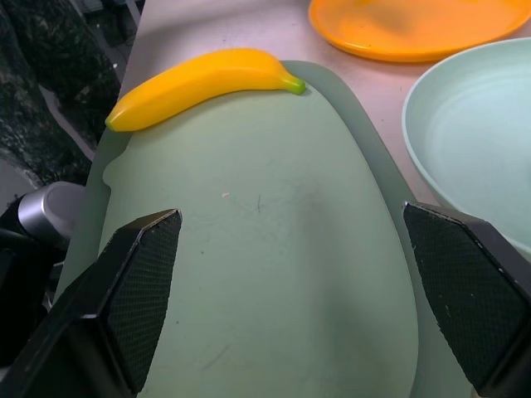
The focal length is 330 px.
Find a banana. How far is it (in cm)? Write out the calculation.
Pixel: (211, 75)
Endpoints: (116, 104), (282, 67)
Size in pixels = sqrt((282 - 116)^2 + (104 - 67)^2) = 170 px
True size ≈ 13.3 cm
Depth = focal length * true size / size in pixels = 330 * 13.3 / 170 = 25.8 cm
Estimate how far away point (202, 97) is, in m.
0.266
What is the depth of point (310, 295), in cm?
16.4
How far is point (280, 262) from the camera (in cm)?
17.9
